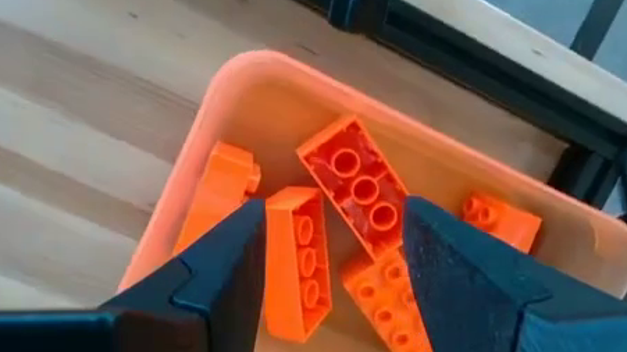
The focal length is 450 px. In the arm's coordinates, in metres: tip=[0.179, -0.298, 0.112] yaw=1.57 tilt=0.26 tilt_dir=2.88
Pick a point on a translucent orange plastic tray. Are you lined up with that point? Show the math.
Translucent orange plastic tray: pixel (274, 102)
Spot straight below the gripper: (306, 155)
Gap right in the image ≈ -0.014 m
Gap up in the image ≈ 0.023 m
Image right, in the arm's axes = (cos(yaw), sin(yaw)) = (cos(1.57), sin(1.57)) = (0.001, 1.000)
Image up, in the arm's axes = (-sin(yaw), cos(yaw)) = (-1.000, 0.001)
Move = gap right · image right + gap up · image up = -0.014 · (0.001, 1.000) + 0.023 · (-1.000, 0.001) = (-0.023, -0.014) m
Target = tip + move = (0.179, -0.298) + (-0.023, -0.014) = (0.156, -0.312) m
Length of the move = √((-0.023)² + (-0.014)²) = 0.027 m
Lined up (within 0.02 m)? 0.027 ≥ 0.02, so no
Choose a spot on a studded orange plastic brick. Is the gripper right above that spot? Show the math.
Studded orange plastic brick: pixel (341, 157)
Spot straight below the gripper: (306, 155)
Gap right in the image ≈ 0.017 m
Gap up in the image ≈ -0.002 m
Image right, in the arm's axes = (cos(yaw), sin(yaw)) = (cos(1.57), sin(1.57)) = (0.001, 1.000)
Image up, in the arm's axes = (-sin(yaw), cos(yaw)) = (-1.000, 0.001)
Move = gap right · image right + gap up · image up = 0.017 · (0.001, 1.000) + (-0.002) · (-1.000, 0.001) = (0.002, 0.017) m
Target = tip + move = (0.179, -0.298) + (0.002, 0.017) = (0.181, -0.281) m
Length of the move = √(0.002² + 0.017²) = 0.017 m
Lined up (within 0.02 m)? 0.017 < 0.02, so yes
